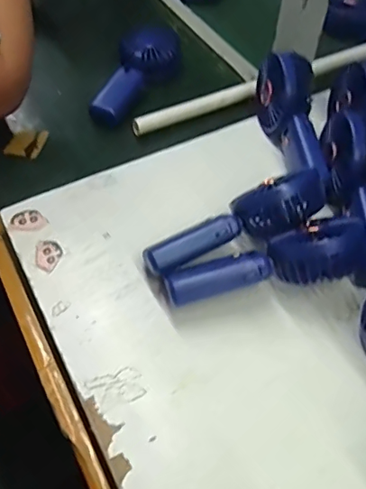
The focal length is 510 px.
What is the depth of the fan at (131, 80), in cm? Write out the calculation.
Edges: (89, 113), (177, 34)
Real span ≈ 16.0 cm
Span in the image = sqrt((177 - 89)^2 + (113 - 34)^2) = 118 px
Distance from the camera = focal length * real span / span in the image = 510 * 16.0 / 118 = 69.2 cm
